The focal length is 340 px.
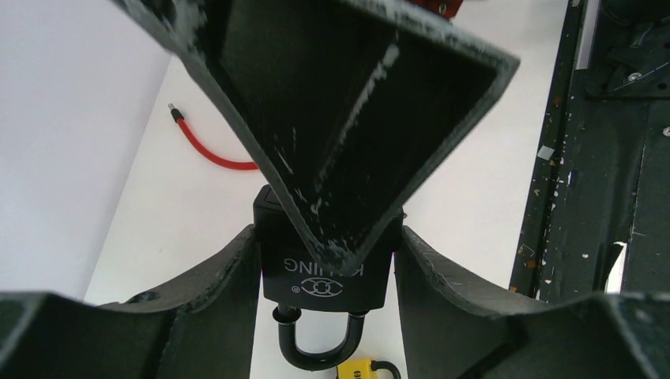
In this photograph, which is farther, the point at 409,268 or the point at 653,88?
the point at 653,88

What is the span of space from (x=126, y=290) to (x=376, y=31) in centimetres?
68.2

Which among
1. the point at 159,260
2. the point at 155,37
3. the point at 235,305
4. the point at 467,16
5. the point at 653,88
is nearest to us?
the point at 155,37

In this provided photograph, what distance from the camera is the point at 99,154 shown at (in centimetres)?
63.7

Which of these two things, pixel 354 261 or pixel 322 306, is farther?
pixel 322 306

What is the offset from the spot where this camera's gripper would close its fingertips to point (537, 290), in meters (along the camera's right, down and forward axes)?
(0.188, 0.076, 0.163)

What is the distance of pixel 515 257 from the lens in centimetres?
33.0

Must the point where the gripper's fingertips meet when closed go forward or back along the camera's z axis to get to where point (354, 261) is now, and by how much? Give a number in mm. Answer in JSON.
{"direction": "back", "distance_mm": 44}

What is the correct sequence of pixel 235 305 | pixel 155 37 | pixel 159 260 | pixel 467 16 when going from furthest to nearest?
pixel 159 260
pixel 467 16
pixel 235 305
pixel 155 37

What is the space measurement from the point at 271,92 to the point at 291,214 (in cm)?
3.5

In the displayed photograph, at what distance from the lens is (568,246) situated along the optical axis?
1.011 ft

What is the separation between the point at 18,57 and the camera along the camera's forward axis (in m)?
0.526

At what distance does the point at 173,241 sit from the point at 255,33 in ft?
1.882

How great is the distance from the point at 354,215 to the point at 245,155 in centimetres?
47.0

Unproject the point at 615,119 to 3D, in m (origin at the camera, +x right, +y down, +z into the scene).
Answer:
(0.260, -0.066, 0.314)

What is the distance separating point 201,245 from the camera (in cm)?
53.2

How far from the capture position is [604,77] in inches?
12.73

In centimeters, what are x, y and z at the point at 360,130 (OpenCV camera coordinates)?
(0.6, -1.4, 8.0)

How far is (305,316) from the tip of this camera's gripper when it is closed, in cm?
30.5

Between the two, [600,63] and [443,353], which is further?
[600,63]

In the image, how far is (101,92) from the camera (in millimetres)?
625

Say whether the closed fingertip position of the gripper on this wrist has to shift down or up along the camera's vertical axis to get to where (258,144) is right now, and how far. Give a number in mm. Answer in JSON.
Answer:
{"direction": "up", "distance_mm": 28}

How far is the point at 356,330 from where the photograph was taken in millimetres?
162

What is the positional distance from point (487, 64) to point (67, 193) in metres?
0.745

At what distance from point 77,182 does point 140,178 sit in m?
0.101

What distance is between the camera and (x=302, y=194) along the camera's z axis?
0.091 m

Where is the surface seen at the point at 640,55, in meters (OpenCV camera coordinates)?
(0.281, -0.125, 0.312)
